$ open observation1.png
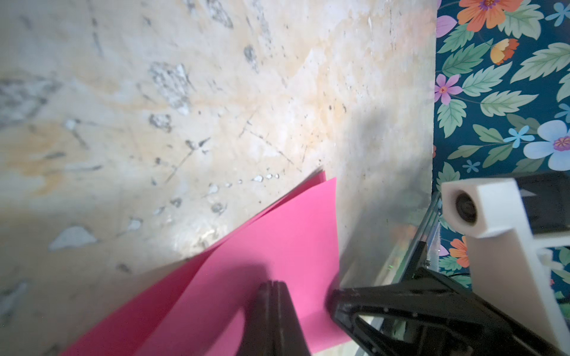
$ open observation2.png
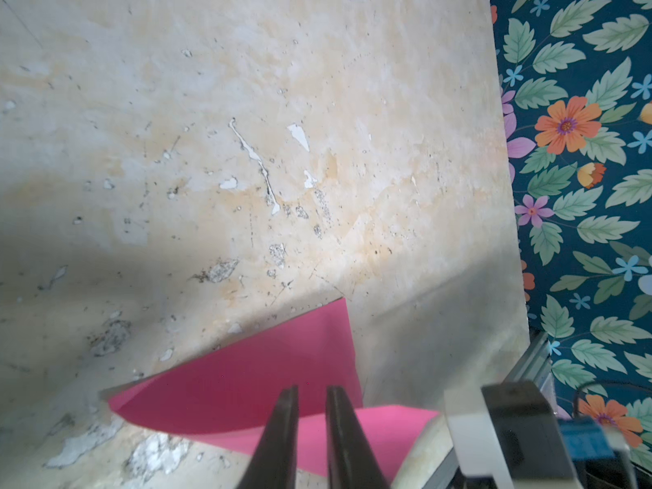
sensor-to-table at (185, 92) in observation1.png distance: 6.8 cm.
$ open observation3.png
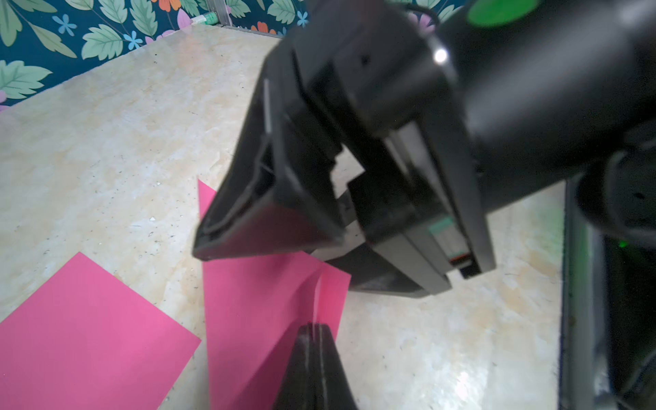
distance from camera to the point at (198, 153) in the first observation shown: 7.3 cm.
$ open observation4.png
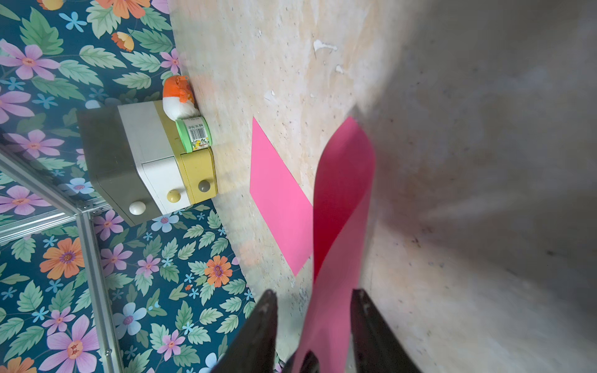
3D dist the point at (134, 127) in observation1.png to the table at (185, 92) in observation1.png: 2.0 cm.
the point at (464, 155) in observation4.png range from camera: 7.8 cm.
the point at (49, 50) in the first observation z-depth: 4.7 cm.
